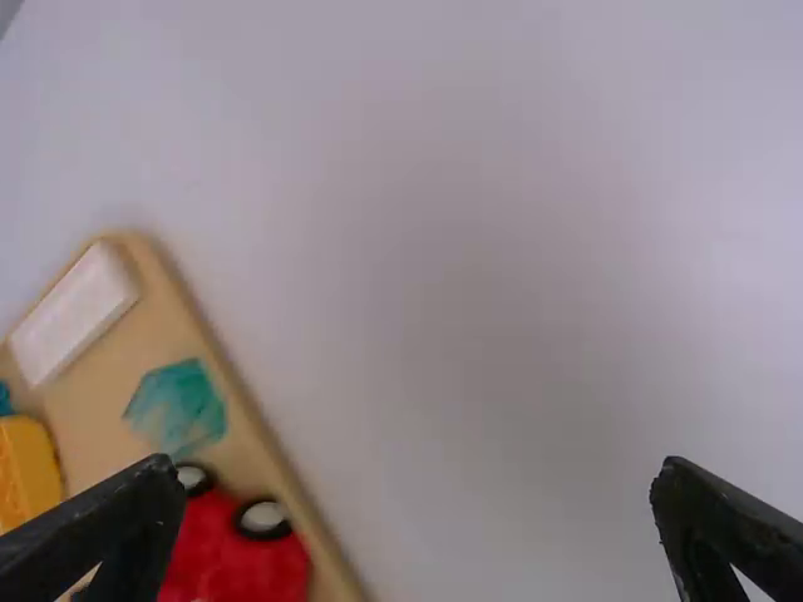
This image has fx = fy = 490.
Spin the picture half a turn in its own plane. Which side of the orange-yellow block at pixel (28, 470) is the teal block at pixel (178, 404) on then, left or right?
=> Left
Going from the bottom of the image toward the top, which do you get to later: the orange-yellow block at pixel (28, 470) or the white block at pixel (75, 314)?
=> The white block
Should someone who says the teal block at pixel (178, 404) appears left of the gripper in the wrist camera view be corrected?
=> No
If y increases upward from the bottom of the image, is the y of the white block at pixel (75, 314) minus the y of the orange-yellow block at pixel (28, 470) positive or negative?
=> Positive
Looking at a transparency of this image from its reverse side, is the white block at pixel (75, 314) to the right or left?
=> Right
